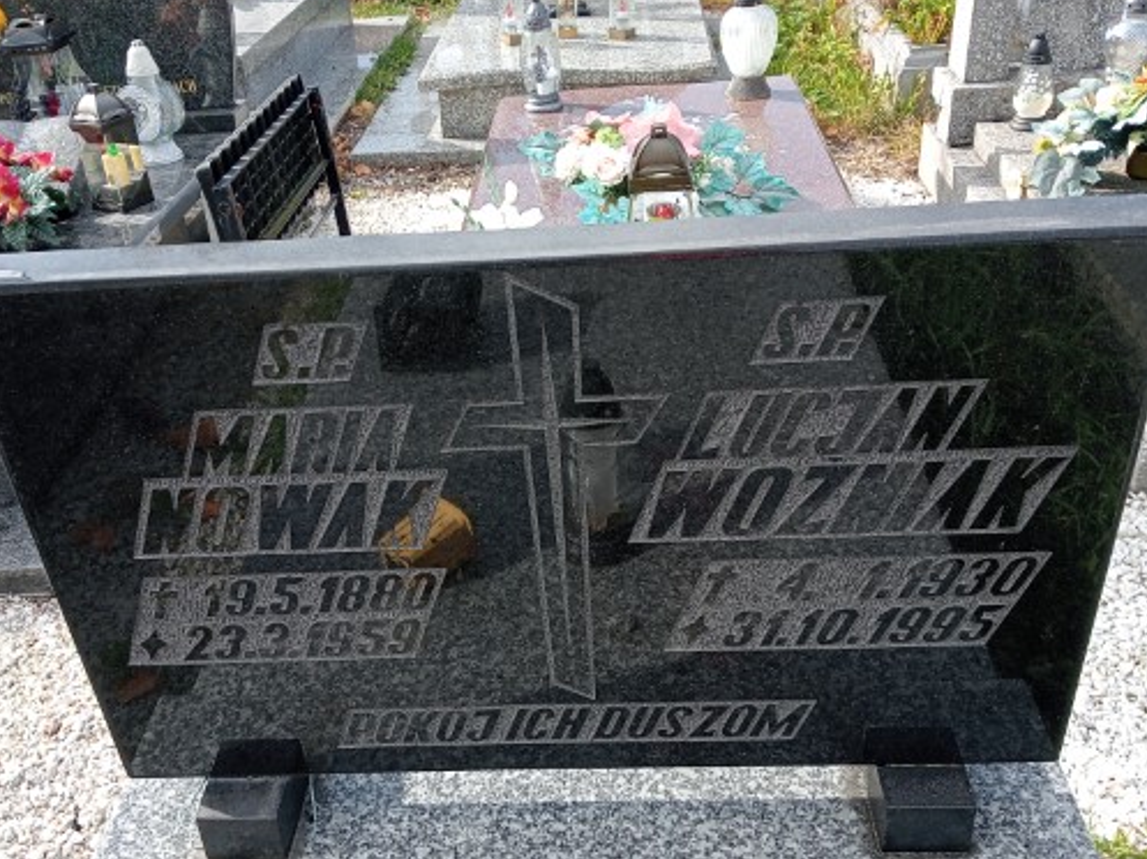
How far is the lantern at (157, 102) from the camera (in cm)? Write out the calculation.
Opposite edges: (133, 39), (175, 164)
Physical size ≈ 37.3 cm
Size in pixels = sqrt((175 - 133)^2 + (164 - 39)^2) = 132 px
Focal length ≈ 1190 px
Depth = focal length * physical size / size in pixels = 1190 * 37.3 / 132 = 336.3 cm
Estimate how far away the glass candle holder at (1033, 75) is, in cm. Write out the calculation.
Opposite edges: (1033, 36), (1033, 127)
Physical size ≈ 23.5 cm
Size in pixels = 127 - 36 = 91 px
Depth = focal length * physical size / size in pixels = 1190 * 23.5 / 91 = 307.3 cm
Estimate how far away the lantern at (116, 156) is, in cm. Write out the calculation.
Opposite edges: (93, 84), (125, 213)
Physical size ≈ 34.4 cm
Size in pixels = sqrt((125 - 93)^2 + (213 - 84)^2) = 133 px
Depth = focal length * physical size / size in pixels = 1190 * 34.4 / 133 = 307.8 cm
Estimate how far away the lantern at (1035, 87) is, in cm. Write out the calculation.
Opposite edges: (1033, 36), (1033, 127)
Physical size ≈ 23.5 cm
Size in pixels = 127 - 36 = 91 px
Depth = focal length * physical size / size in pixels = 1190 * 23.5 / 91 = 307.3 cm
